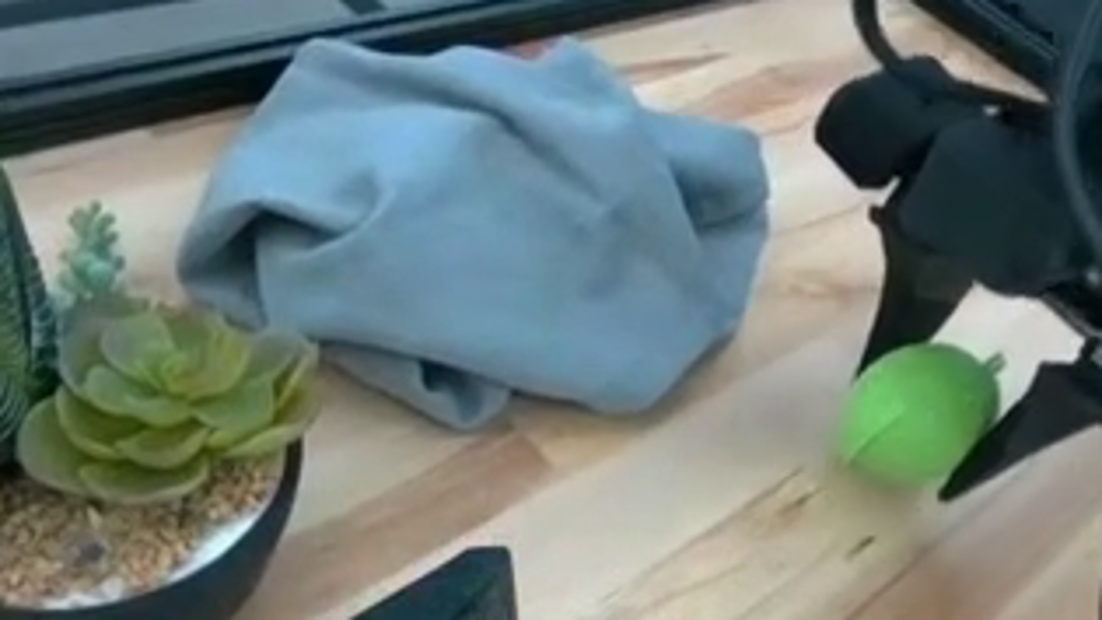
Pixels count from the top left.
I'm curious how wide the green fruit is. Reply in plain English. roughly 50 millimeters
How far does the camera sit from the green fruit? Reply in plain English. 395 millimeters.
